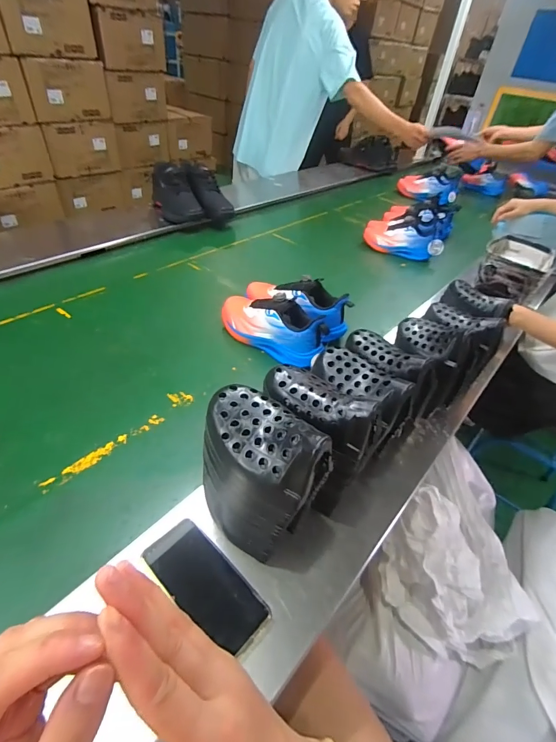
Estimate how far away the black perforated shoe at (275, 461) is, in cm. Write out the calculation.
Edges: (308, 423), (229, 541)
Real size across the view ≈ 16.5 cm
Size in pixels = √((308 - 229)² + (541 - 423)²) = 142 px
Focal length ≈ 370 px
Distance from the camera = focal length × real size / size in pixels = 370 × 16.5 / 142 = 43.0 cm
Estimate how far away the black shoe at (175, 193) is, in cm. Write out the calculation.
Edges: (157, 163), (185, 223)
Real size across the view ≈ 23.3 cm
Size in pixels = √((185 - 157)² + (223 - 163)²) = 66 px
Distance from the camera = focal length × real size / size in pixels = 370 × 23.3 / 66 = 130.6 cm
